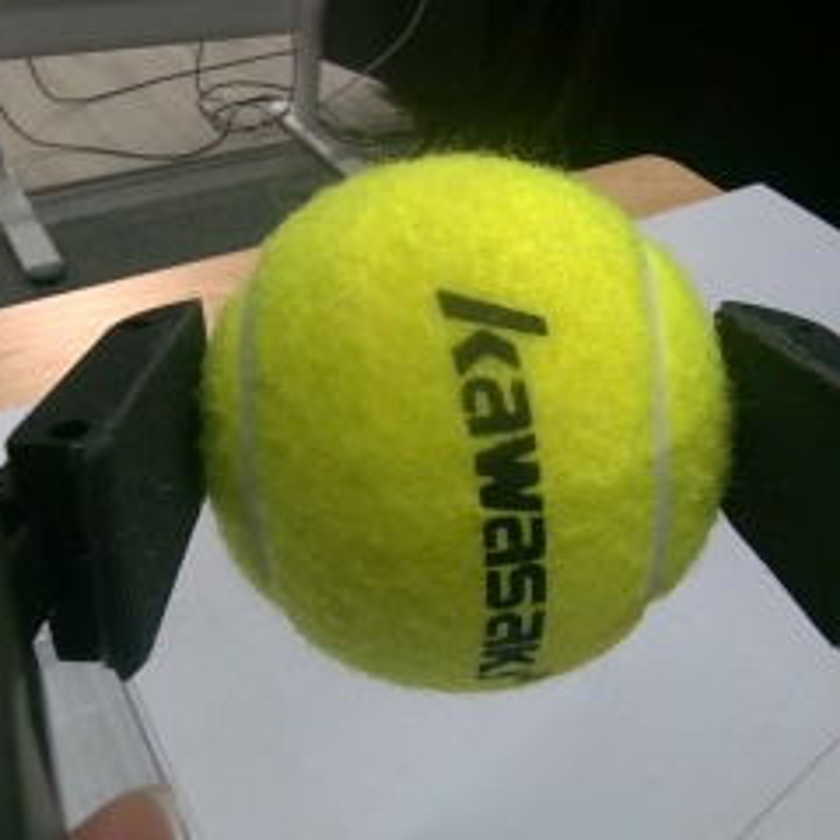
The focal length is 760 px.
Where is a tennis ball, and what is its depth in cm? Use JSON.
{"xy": [467, 393], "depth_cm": 6.2}
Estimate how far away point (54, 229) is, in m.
1.617
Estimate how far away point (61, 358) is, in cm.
39.5
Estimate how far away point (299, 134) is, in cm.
205.4
